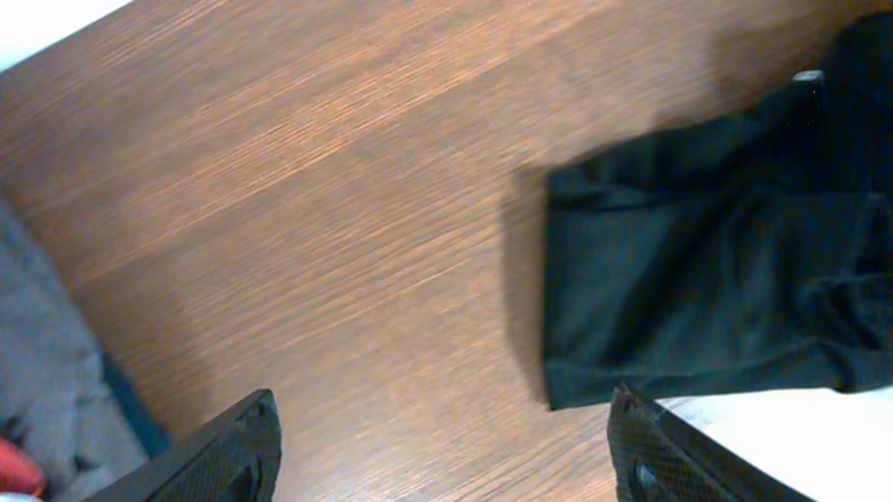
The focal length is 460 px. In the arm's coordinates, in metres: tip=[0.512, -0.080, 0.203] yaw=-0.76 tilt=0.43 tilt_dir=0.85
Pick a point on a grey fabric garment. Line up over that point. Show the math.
Grey fabric garment: pixel (60, 413)
Going straight down, the gripper lands at: (450, 294)
Error right in the picture ~ -0.208 m
Error up in the picture ~ -0.060 m
Picture right, in the arm's axes = (cos(yaw), sin(yaw)) = (cos(-0.76), sin(-0.76)) = (0.725, -0.689)
Picture up, in the arm's axes = (-sin(yaw), cos(yaw)) = (0.689, 0.725)
Move = error right * picture right + error up * picture up = -0.208 * (0.725, -0.689) + (-0.060) * (0.689, 0.725) = (-0.192, 0.100) m
New position = tip + move = (0.512, -0.080) + (-0.192, 0.100) = (0.320, 0.020) m
Length of the move = sqrt((-0.192)**2 + 0.100**2) = 0.216 m
Lined up to begin with (within 0.02 m)? 0.216 >= 0.02, so no
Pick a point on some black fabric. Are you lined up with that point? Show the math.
Black fabric: pixel (720, 229)
Going straight down, the gripper lands at: (450, 294)
Error right in the picture ~ 0.169 m
Error up in the picture ~ 0.046 m
Picture right, in the arm's axes = (cos(yaw), sin(yaw)) = (cos(-0.76), sin(-0.76)) = (0.725, -0.689)
Picture up, in the arm's axes = (-sin(yaw), cos(yaw)) = (0.689, 0.725)
Move = error right * picture right + error up * picture up = 0.169 * (0.725, -0.689) + 0.046 * (0.689, 0.725) = (0.154, -0.083) m
New position = tip + move = (0.512, -0.080) + (0.154, -0.083) = (0.666, -0.163) m
Length of the move = sqrt(0.154**2 + (-0.083)**2) = 0.175 m
Lined up (within 0.02 m)? 0.175 >= 0.02, so no
